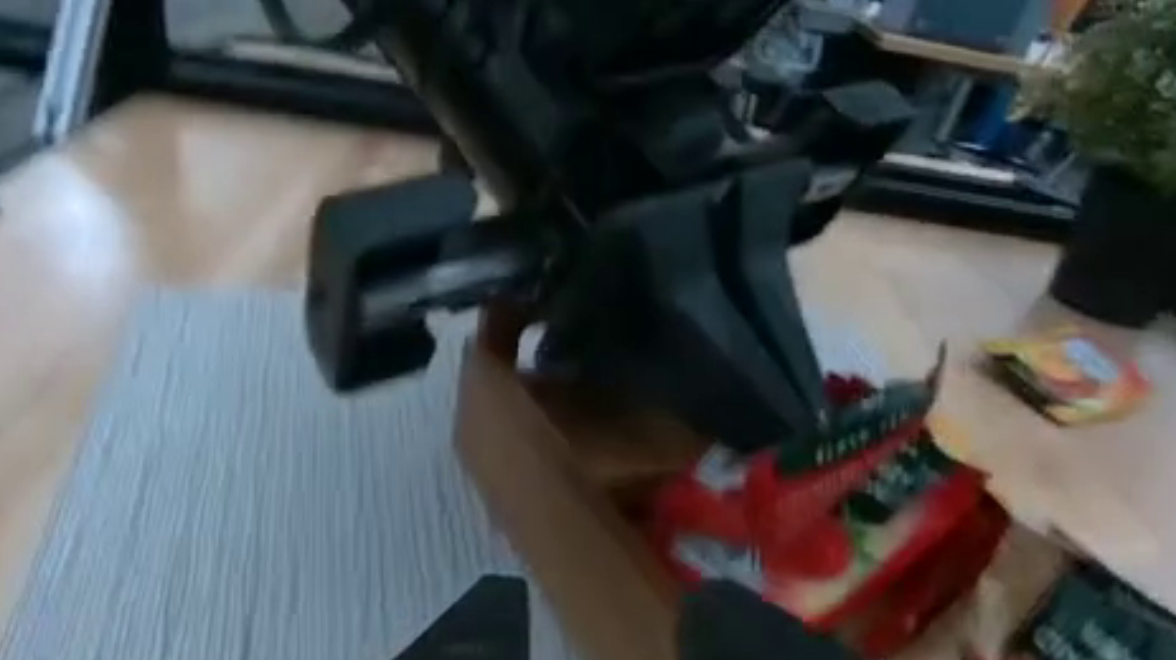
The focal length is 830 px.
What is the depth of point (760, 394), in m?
0.196
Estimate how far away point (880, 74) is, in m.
1.888
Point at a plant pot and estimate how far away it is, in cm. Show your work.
Pixel: (1146, 237)
Opposite edges: (1121, 324), (1167, 198)
Apparent size = sqrt((1167 - 1121)^2 + (324 - 198)^2) = 134 px
True size ≈ 8.1 cm
Distance = focal length * true size / apparent size = 830 * 8.1 / 134 = 50.2 cm
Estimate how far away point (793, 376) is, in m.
0.200
